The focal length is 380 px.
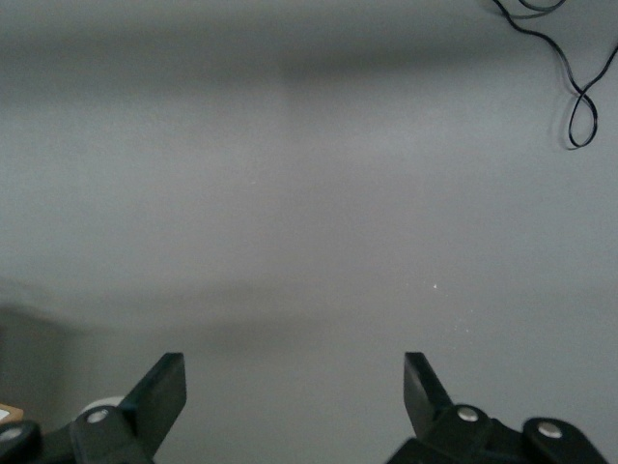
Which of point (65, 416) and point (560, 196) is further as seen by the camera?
point (65, 416)

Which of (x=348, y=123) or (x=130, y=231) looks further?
(x=130, y=231)

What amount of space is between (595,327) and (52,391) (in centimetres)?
86.6

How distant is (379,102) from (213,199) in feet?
0.90

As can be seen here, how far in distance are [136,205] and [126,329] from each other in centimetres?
19.8

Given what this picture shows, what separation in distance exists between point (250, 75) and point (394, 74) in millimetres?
201

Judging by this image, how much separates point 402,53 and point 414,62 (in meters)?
0.02

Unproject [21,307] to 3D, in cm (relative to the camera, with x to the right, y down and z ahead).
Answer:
(-46.1, 11.8, 58.8)

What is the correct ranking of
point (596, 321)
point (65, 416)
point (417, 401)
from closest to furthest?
point (417, 401) < point (596, 321) < point (65, 416)

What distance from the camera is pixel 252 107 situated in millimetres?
529

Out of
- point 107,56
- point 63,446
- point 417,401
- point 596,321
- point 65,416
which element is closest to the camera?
point 63,446

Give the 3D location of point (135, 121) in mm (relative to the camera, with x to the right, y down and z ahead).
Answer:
(-255, -162, 537)

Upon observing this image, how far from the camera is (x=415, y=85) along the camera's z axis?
20.37 inches

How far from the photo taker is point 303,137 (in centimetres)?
53.3

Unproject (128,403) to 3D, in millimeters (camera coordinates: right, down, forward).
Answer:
(-57, 53, 115)

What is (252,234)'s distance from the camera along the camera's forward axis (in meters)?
0.56

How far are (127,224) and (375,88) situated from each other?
41.4 centimetres

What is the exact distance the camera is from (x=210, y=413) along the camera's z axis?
1.984 ft

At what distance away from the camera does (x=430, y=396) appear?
0.12 m

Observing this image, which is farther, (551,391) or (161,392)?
(551,391)

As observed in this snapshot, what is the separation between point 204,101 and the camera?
0.53 meters

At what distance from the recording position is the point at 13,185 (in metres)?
0.56

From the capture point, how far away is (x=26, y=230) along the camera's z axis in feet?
1.86
